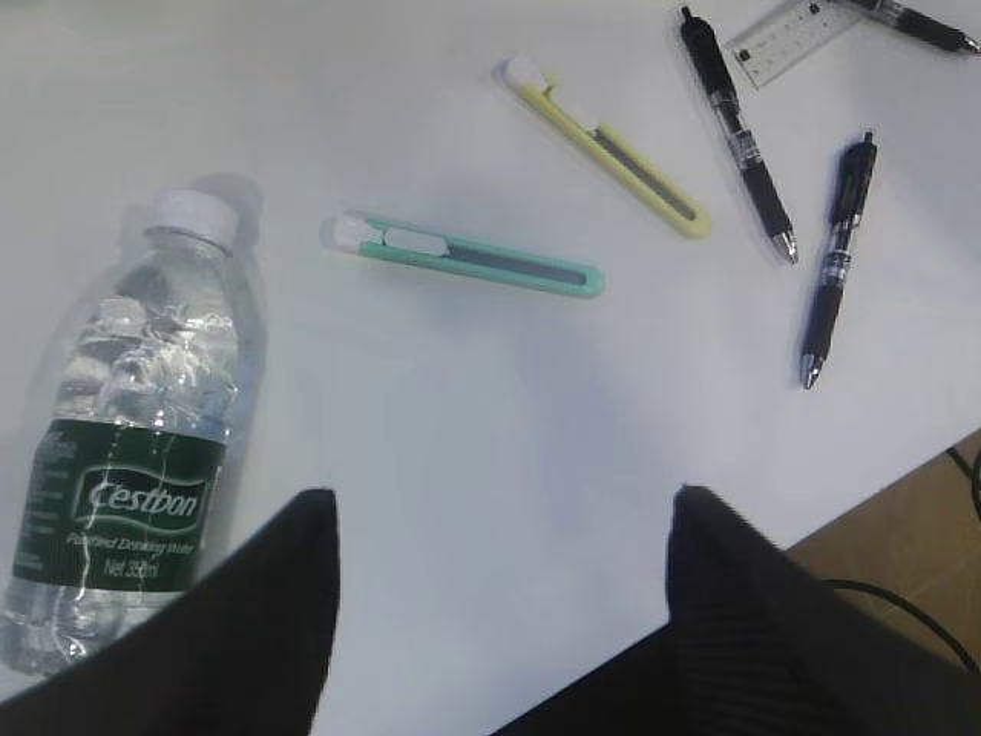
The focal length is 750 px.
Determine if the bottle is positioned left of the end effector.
Yes
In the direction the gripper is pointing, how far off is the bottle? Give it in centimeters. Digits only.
12.7
